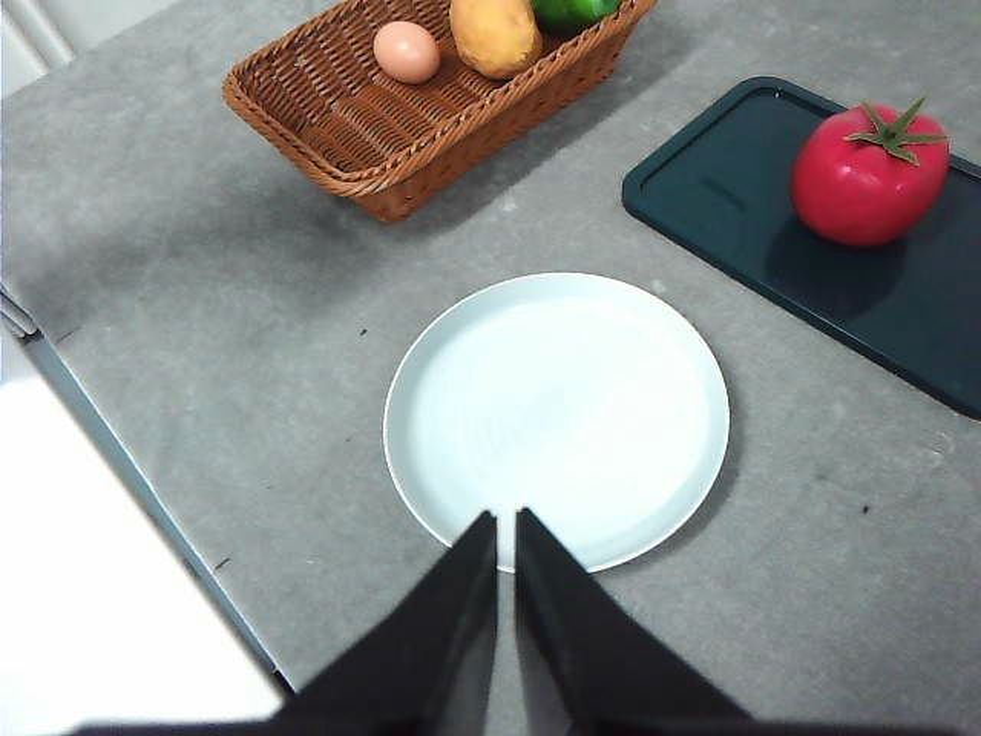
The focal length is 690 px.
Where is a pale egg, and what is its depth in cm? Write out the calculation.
Location: (406, 51)
Edge pixels: (385, 73), (428, 30)
Size in pixels = √((428 - 385)² + (73 - 30)²) = 61 px
Real size ≈ 4.5 cm
Distance = focal length · real size / size in pixels = 690 · 4.5 / 61 = 50.9 cm
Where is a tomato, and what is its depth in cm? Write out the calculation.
Location: (865, 174)
Edge pixels: (866, 103), (874, 244)
Size in pixels = √((874 - 866)² + (244 - 103)²) = 141 px
Real size ≈ 7.8 cm
Distance = focal length · real size / size in pixels = 690 · 7.8 / 141 = 38.2 cm
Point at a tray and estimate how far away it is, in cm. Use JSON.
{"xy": [920, 305], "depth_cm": 39.0}
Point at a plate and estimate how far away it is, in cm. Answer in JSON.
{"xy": [459, 368], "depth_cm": 41.3}
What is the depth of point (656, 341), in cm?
40.0
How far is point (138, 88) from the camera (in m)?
0.64
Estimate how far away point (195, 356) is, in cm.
45.4
